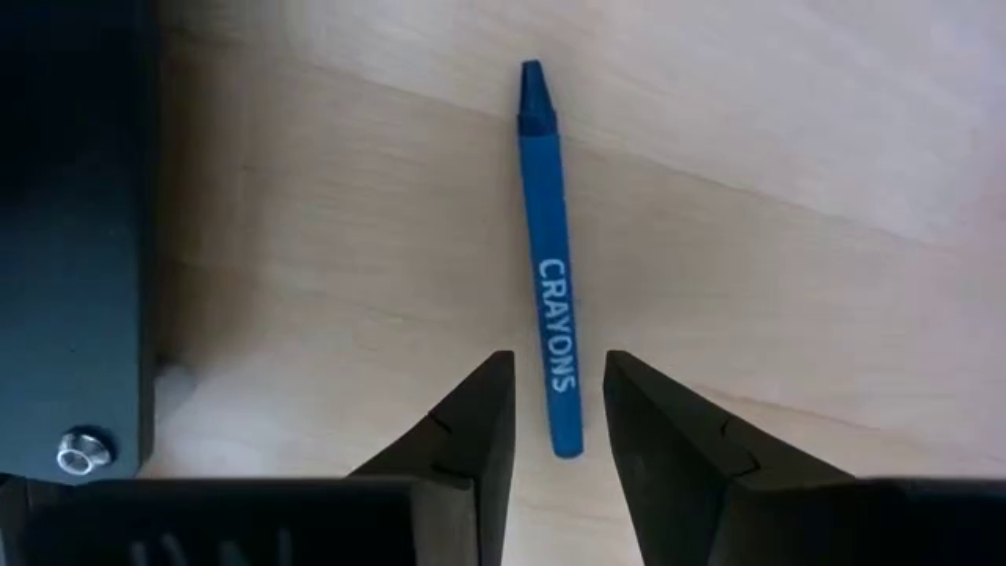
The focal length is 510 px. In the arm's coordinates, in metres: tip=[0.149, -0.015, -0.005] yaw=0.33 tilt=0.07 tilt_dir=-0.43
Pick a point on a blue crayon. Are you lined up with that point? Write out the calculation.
Blue crayon: at (549, 269)
Spot straight below the gripper: (552, 368)
Offset right in the image ≈ -0.001 m
Offset up in the image ≈ 0.022 m
Image right, in the arm's axes = (cos(yaw), sin(yaw)) = (cos(0.33), sin(0.33)) = (0.946, 0.324)
Image up, in the arm's axes = (-sin(yaw), cos(yaw)) = (-0.324, 0.946)
Move = offset right × image right + offset up × image up = -0.001 × (0.946, 0.324) + 0.022 × (-0.324, 0.946) = (-0.008, 0.020) m
Goal = tip + move = (0.149, -0.015) + (-0.008, 0.020) = (0.141, 0.005) m
Distance to move = √((-0.008)² + 0.020²) = 0.022 m
Lined up (within 0.02 m)? 0.022 ≥ 0.02, so no
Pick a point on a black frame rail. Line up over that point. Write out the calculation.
Black frame rail: at (71, 236)
Spot straight below the gripper: (552, 368)
Offset right in the image ≈ -0.082 m
Offset up in the image ≈ 0.035 m
Image right, in the arm's axes = (cos(yaw), sin(yaw)) = (cos(0.33), sin(0.33)) = (0.946, 0.324)
Image up, in the arm's axes = (-sin(yaw), cos(yaw)) = (-0.324, 0.946)
Move = offset right × image right + offset up × image up = -0.082 × (0.946, 0.324) + 0.035 × (-0.324, 0.946) = (-0.089, 0.007) m
Goal = tip + move = (0.149, -0.015) + (-0.089, 0.007) = (0.060, -0.008) m
Distance to move = √((-0.089)² + 0.007²) = 0.089 m
Lined up to begin with (within 0.02 m)? 0.089 ≥ 0.02, so no
